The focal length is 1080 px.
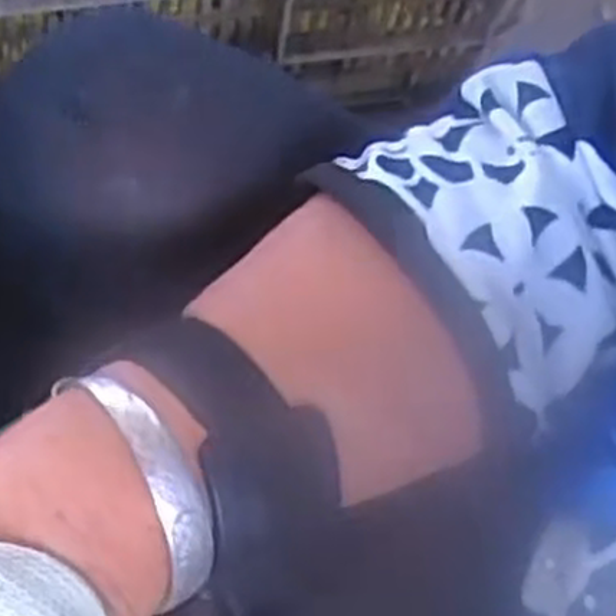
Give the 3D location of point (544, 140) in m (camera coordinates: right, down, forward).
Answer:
(0.064, -0.046, 0.302)

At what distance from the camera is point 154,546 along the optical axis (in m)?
0.245

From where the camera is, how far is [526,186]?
11.57 inches

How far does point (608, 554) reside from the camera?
0.269 m

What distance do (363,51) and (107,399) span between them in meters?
0.566

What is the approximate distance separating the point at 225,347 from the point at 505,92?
0.375ft

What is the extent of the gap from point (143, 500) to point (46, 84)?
0.159m

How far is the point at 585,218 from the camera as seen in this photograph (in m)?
0.301

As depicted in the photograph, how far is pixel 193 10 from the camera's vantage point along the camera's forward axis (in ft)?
2.353

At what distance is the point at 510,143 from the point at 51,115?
0.455ft

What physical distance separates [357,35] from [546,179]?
512 millimetres

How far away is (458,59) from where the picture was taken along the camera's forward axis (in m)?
0.805

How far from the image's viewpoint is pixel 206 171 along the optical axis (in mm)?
321

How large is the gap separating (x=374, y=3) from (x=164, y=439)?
0.557 m

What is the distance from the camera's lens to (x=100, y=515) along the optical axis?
23.1 cm

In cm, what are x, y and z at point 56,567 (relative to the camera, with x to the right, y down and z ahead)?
(-5.2, 5.3, 22.4)

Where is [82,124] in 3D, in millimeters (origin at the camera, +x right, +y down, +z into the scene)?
(-69, -56, 322)

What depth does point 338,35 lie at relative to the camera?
77.6 centimetres
